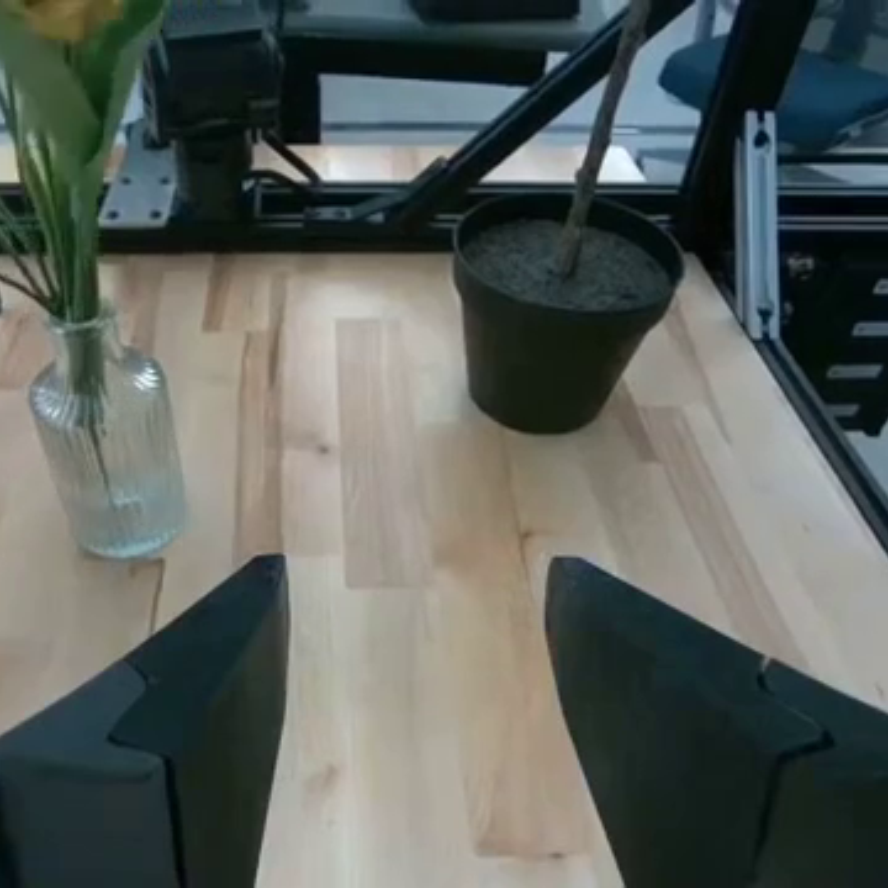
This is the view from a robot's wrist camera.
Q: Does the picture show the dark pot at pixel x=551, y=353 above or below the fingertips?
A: above
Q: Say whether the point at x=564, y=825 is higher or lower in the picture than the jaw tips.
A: lower
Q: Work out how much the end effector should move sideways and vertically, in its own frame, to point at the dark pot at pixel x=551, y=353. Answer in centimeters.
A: 9.4 cm to the right and 3.8 cm down
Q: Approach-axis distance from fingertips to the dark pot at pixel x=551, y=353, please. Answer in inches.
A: 12.2 in
